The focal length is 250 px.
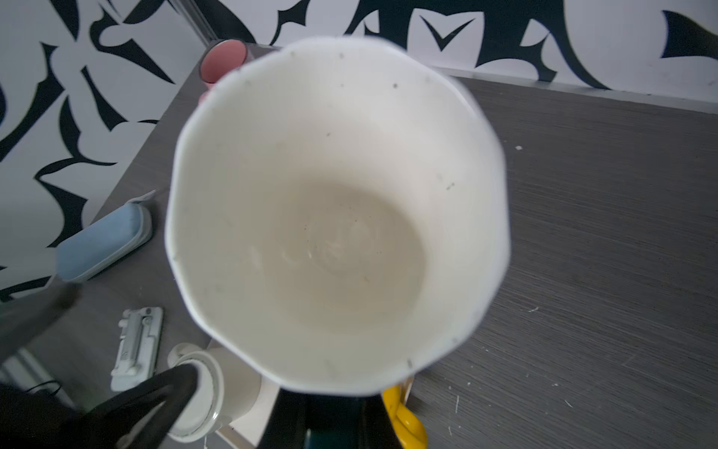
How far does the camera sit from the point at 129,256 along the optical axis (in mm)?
467

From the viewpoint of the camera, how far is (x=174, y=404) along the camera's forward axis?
0.377 feet

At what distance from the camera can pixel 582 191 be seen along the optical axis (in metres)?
0.328

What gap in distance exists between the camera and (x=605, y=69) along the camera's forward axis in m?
0.366

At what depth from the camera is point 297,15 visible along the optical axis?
0.512 m

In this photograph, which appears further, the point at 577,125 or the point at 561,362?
the point at 577,125

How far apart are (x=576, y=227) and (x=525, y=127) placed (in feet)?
0.501

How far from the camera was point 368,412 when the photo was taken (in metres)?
0.065

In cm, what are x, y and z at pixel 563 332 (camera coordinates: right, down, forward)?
(25.1, 11.2, 28.5)

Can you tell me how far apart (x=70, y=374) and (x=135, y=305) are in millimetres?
143

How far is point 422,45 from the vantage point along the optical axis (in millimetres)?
451

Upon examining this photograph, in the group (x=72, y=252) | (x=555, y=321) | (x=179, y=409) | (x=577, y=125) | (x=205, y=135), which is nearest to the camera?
(x=205, y=135)

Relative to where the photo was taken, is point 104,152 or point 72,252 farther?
point 104,152

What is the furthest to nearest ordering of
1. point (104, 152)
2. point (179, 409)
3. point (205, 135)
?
1. point (104, 152)
2. point (179, 409)
3. point (205, 135)

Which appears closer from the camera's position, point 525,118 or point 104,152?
point 525,118

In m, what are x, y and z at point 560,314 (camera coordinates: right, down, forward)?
(0.252, 0.094, 0.291)

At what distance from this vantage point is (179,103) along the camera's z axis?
580 millimetres

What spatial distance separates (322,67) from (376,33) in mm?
516

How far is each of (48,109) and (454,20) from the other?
29.12 inches

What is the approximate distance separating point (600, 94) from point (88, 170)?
0.959 m

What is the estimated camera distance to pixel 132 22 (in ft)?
1.772

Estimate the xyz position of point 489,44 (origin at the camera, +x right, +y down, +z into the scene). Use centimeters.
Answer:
(23.6, -27.6, 40.5)

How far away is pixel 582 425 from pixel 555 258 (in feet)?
0.535
